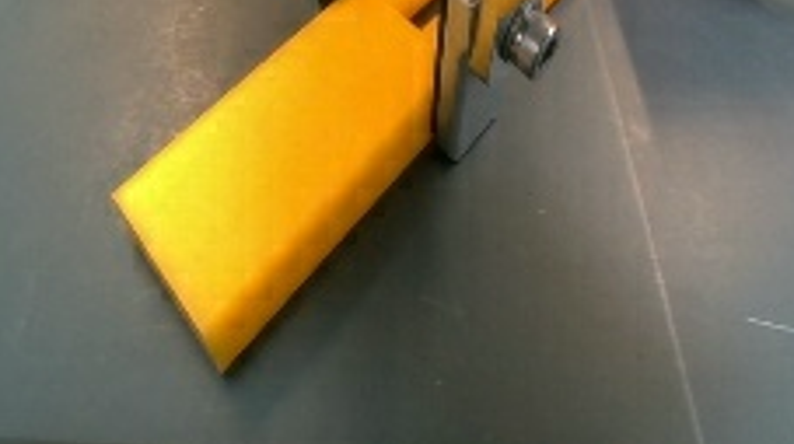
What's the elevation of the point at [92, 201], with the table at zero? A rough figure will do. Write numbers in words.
Zero centimetres

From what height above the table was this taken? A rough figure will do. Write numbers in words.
Eleven centimetres

